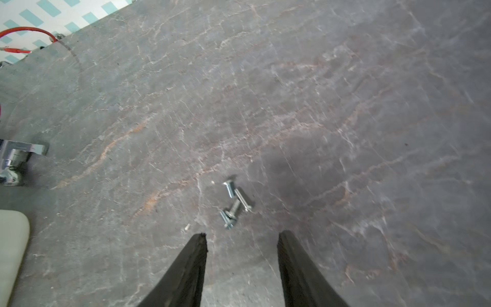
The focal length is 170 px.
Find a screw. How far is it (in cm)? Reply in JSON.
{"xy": [248, 208], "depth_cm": 15.6}
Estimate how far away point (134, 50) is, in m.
0.298
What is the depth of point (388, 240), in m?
0.124
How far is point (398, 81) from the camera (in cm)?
15.4
